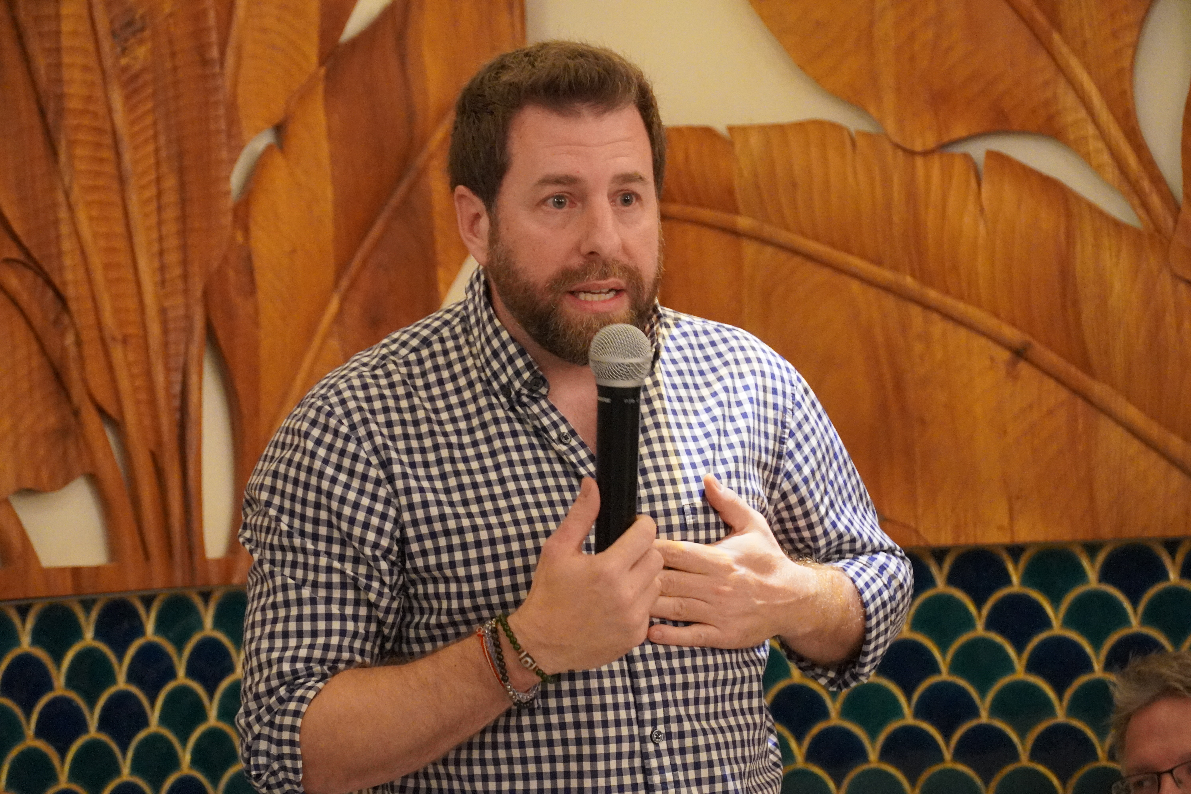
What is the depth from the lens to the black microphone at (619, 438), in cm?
382.0
